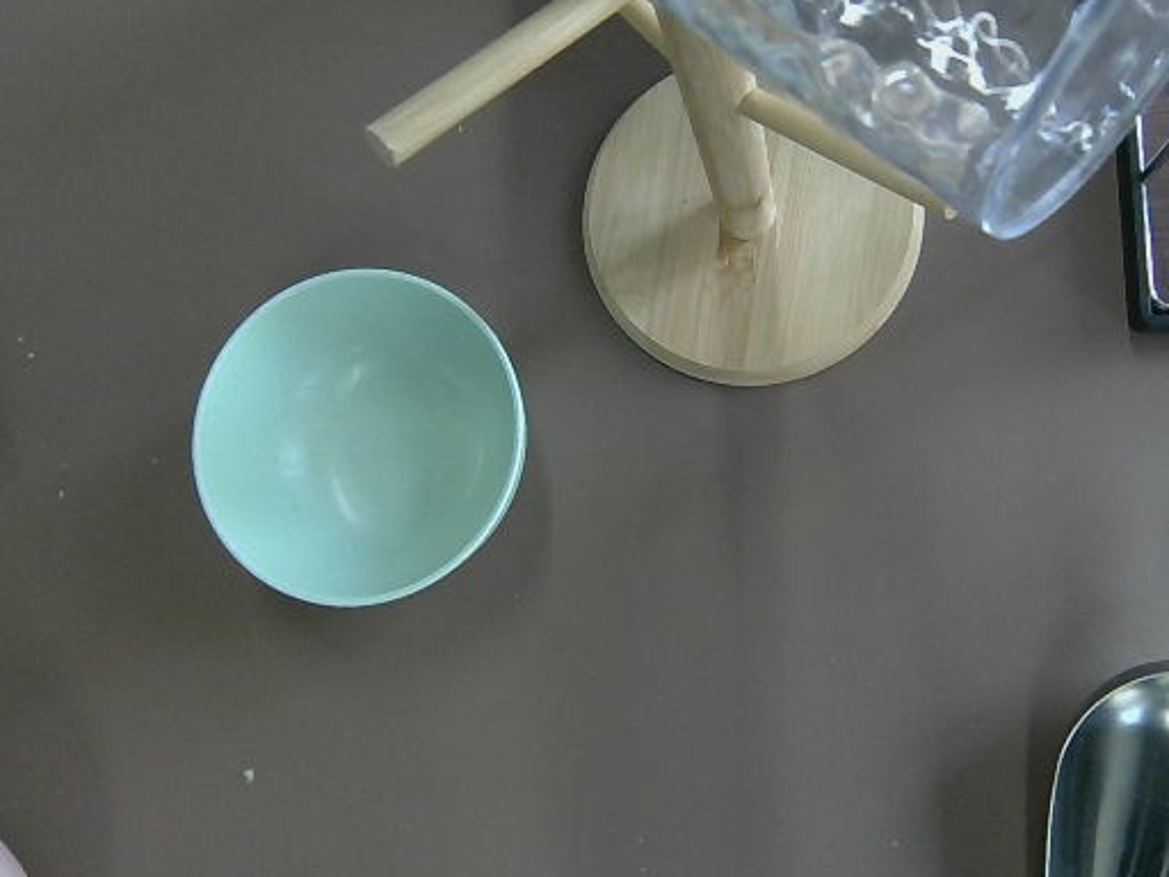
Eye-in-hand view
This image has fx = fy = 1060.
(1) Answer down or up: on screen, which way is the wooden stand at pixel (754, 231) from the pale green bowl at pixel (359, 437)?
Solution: Up.
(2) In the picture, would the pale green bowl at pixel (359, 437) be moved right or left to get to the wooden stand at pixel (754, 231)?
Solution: Right.
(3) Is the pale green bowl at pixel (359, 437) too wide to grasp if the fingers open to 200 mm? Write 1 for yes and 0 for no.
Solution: 0
